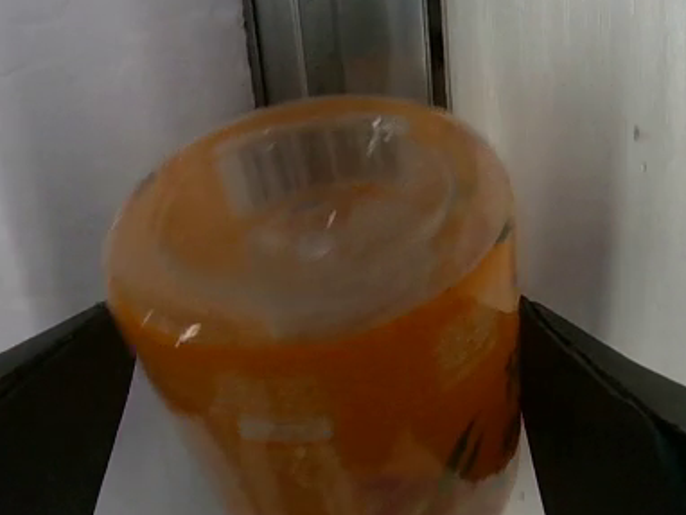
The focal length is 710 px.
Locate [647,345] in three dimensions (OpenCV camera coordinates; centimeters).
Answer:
(6.6, 1.9, 15.1)

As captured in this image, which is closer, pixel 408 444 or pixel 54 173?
pixel 408 444

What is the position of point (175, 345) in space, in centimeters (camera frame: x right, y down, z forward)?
(-2.6, 1.3, 10.8)

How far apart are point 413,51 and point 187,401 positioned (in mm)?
80

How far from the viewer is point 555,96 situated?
137mm

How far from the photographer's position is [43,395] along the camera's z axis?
0.107 meters

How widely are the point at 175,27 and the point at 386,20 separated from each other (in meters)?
0.047

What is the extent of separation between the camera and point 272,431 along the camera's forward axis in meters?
0.107

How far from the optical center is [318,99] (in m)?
0.141

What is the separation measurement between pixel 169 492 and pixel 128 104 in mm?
111

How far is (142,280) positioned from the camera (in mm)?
117

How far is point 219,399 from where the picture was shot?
107 mm

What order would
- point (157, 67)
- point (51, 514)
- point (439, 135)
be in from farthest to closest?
1. point (157, 67)
2. point (439, 135)
3. point (51, 514)

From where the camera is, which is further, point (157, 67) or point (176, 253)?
point (157, 67)

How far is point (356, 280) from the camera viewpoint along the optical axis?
0.107 metres

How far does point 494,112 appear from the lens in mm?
142

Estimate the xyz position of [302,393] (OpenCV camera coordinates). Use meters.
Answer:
(-0.006, 0.020, 0.103)

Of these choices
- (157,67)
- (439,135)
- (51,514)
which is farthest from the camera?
(157,67)

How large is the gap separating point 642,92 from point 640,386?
0.063 meters

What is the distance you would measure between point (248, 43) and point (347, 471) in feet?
0.293

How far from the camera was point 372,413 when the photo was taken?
0.106 meters

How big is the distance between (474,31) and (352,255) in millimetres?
57
